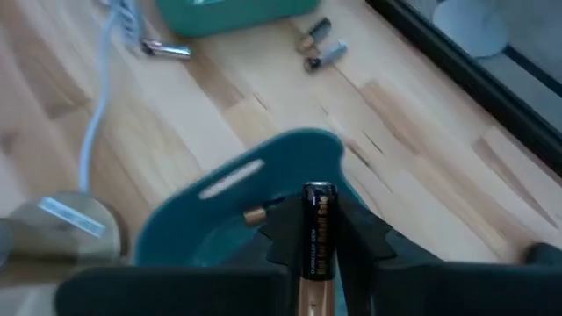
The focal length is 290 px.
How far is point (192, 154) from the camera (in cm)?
25.8
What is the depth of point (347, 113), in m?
0.284
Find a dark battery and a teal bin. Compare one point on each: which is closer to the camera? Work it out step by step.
Dark battery: at (319, 197), depth ~ 9.4 cm
Teal bin: at (196, 17), depth ~ 27.4 cm
Compare the depths: 9.4 < 27.4
Closer to the camera: dark battery
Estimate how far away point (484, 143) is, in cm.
28.2
